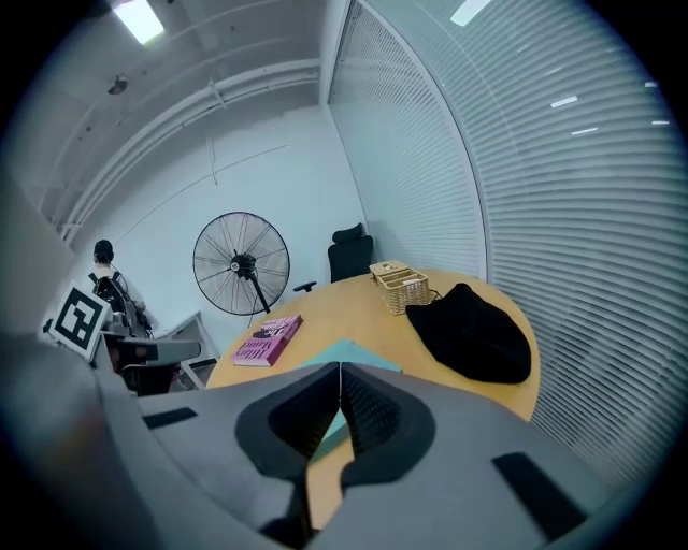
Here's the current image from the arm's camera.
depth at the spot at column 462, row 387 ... 19.6 cm
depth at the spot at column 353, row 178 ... 139.4 cm
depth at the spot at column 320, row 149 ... 137.7 cm
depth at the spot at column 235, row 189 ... 136.2 cm
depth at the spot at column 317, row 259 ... 164.4 cm
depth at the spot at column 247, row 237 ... 103.0 cm
